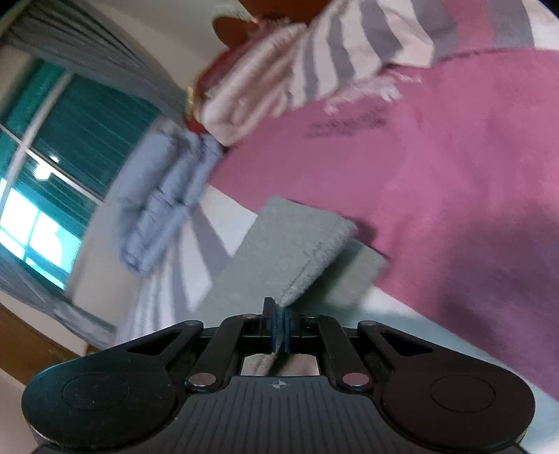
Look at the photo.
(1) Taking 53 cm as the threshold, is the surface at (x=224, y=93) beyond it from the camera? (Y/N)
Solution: Y
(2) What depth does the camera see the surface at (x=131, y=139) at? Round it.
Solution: 145 cm
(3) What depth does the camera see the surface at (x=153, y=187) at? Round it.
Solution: 76 cm
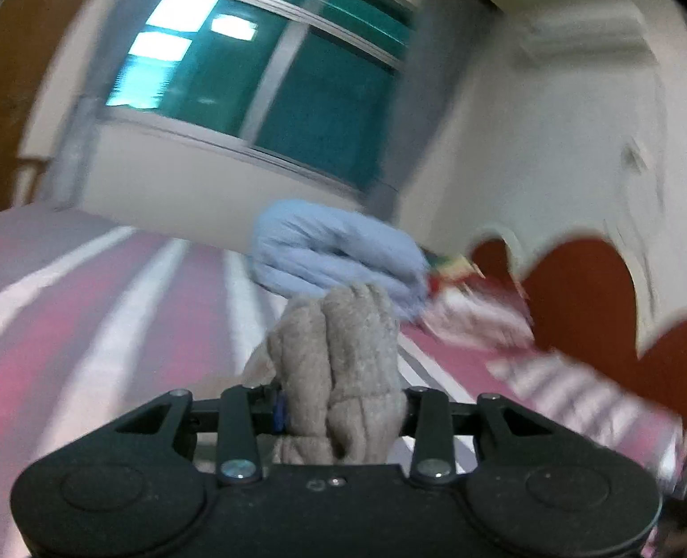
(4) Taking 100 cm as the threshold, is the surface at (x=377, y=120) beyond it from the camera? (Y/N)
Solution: Y
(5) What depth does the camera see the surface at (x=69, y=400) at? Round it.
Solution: 22 cm
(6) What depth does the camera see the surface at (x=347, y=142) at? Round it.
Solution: 177 cm
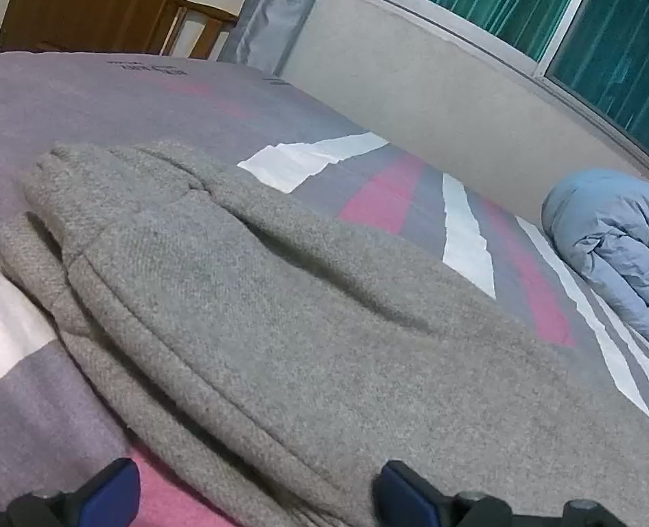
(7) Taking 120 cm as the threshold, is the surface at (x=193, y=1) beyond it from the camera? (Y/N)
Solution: Y
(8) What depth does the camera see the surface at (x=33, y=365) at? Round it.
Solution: 13 cm
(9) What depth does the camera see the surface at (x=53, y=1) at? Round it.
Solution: 159 cm
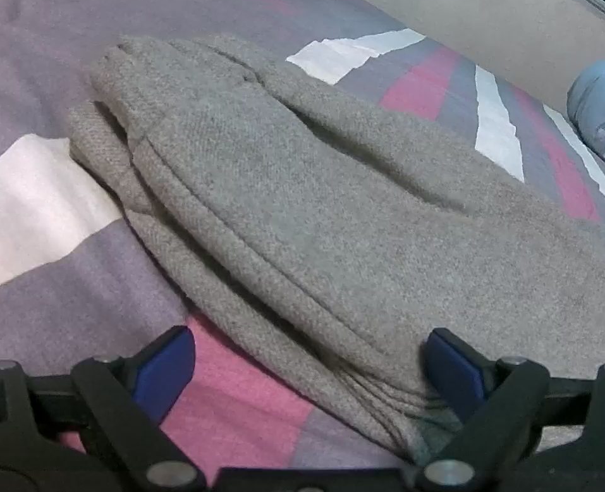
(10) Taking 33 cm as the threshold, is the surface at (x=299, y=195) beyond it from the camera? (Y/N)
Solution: N
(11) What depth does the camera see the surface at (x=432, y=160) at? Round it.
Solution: 21 cm
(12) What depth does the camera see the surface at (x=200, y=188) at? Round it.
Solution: 15 cm
